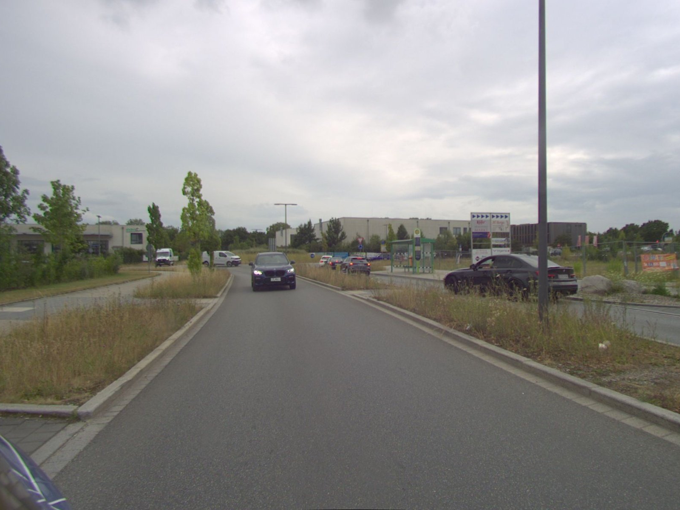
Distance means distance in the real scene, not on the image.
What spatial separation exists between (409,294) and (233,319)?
191 inches

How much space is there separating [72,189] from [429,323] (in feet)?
116

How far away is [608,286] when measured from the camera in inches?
546

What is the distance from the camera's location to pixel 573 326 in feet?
20.5

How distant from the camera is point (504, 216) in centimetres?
2083

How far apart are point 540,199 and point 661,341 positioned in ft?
8.25

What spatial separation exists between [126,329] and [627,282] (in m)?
14.8

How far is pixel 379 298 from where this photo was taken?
40.5ft

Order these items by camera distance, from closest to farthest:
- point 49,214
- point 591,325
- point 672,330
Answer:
point 591,325 < point 672,330 < point 49,214

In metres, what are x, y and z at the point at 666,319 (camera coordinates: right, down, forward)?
(7.20, 1.39, 9.05)

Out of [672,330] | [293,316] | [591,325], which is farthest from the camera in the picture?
[293,316]

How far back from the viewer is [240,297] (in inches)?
658

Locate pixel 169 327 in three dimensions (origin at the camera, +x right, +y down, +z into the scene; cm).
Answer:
(-329, 136, 838)

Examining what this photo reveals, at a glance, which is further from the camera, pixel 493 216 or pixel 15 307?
pixel 493 216

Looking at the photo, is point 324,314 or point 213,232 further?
point 213,232

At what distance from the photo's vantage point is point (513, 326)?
20.7ft

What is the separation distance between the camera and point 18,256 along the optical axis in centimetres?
1945

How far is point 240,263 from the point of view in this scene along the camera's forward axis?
196 ft

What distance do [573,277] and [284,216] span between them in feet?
126

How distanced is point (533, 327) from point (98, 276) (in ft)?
105

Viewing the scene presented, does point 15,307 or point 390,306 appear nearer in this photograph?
point 390,306

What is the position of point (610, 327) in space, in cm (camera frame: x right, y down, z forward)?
(392, 101, 596)

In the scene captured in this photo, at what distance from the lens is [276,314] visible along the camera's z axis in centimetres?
1076
